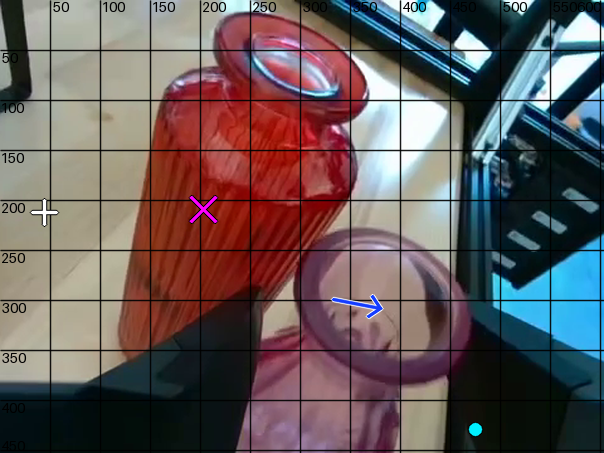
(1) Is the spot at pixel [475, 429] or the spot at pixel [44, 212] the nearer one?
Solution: The spot at pixel [475, 429].
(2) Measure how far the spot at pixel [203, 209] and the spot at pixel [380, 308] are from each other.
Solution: 4.3cm.
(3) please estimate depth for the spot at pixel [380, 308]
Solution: 8.4cm.
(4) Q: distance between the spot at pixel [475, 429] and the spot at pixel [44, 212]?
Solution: 19.3cm.
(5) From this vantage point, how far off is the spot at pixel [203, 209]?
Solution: 8.9cm.
